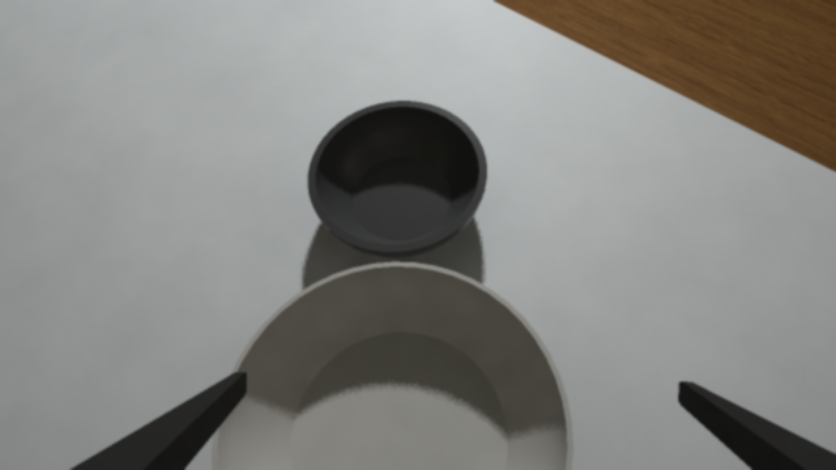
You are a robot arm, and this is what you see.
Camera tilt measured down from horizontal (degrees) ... 62
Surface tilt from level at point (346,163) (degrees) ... 51
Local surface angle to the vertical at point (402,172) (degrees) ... 90
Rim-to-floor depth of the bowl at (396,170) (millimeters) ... 26
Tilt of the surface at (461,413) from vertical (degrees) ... 90
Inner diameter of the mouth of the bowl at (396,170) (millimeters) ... 83
